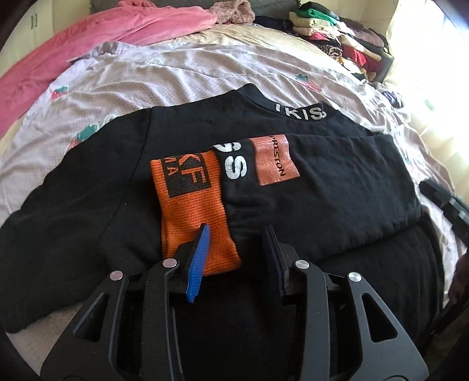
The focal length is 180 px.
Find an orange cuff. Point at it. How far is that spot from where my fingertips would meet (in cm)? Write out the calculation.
Where the fingertips would meet: at (233, 234), depth: about 13.1 cm
Orange cuff: at (186, 180), depth: about 12.1 cm
Forward = object depth - fingertip depth = 12.1 - 13.1 = -1.0 cm
Right of the fingertips: about -3.2 cm
Down from the fingertips: about -3.9 cm
Straight-line distance = sqrt(forward^2 + right^2 + down^2) = sqrt((-1.0)^2 + (-3.2)^2 + (-3.9)^2) = 5.1 cm
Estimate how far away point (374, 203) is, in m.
0.153
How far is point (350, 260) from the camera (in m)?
0.118
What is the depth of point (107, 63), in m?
0.293
